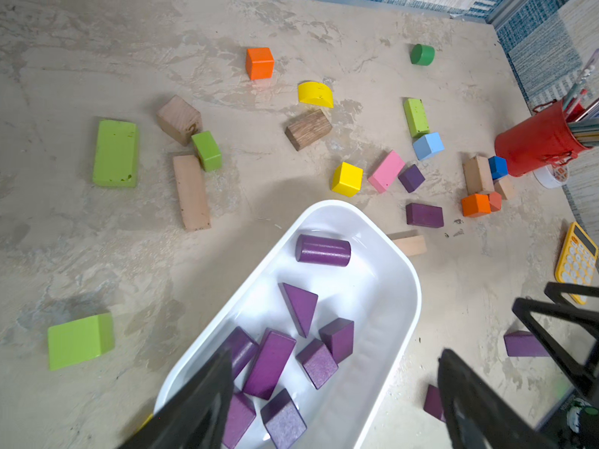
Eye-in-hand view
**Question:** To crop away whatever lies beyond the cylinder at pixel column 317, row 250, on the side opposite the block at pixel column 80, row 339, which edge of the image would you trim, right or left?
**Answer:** Right.

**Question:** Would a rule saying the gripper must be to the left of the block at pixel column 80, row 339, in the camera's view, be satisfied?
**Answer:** No.

